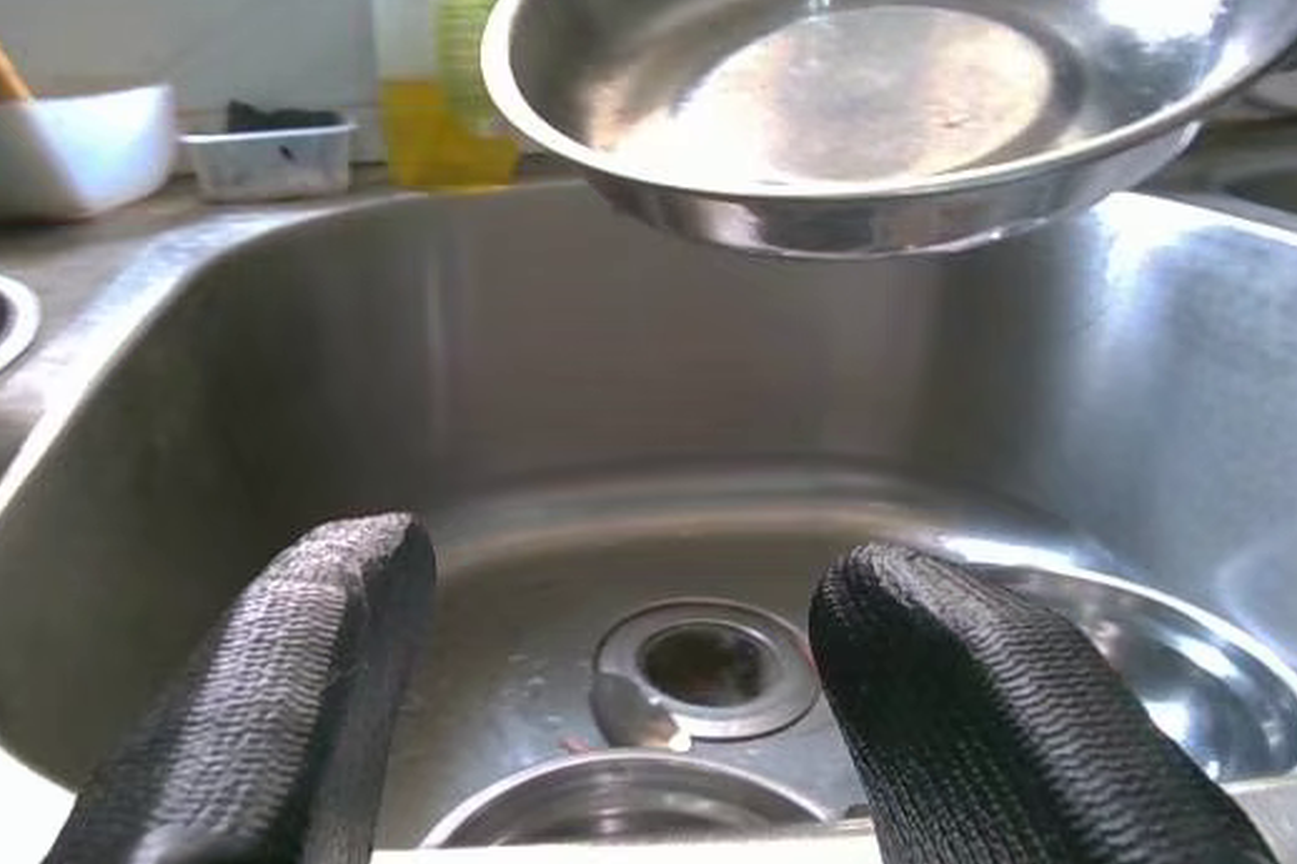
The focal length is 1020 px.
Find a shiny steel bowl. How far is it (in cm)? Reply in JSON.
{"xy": [789, 58], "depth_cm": 26.4}
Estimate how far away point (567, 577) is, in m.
0.56
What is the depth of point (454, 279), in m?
0.54
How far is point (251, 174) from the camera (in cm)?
50.0
